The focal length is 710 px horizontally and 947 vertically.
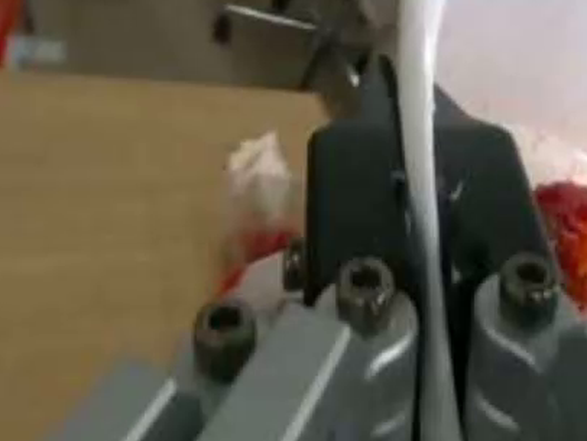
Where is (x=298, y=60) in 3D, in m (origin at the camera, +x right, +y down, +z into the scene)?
(0.020, -0.425, 2.440)

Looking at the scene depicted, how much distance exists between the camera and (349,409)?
0.090 m

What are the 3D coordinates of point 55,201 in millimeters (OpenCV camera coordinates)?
(-195, -13, 592)

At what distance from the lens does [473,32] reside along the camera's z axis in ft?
0.645

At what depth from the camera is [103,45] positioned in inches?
79.87

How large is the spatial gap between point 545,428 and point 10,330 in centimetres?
48.3

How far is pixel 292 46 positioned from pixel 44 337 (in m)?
2.026

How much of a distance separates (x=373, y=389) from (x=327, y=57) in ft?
7.091

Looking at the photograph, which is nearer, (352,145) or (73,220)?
(352,145)

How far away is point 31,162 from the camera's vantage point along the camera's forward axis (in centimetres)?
60.0

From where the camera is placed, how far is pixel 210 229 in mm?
653

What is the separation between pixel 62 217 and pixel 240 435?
0.540 m

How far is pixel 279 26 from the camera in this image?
250.0cm

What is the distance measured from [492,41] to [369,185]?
0.102 m

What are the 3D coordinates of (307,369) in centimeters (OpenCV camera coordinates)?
(0.2, 1.3, 8.4)

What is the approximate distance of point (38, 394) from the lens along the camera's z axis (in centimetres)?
50.0

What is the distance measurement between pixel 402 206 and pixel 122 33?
2.097 metres

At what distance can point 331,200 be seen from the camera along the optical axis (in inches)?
4.49

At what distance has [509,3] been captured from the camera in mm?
195
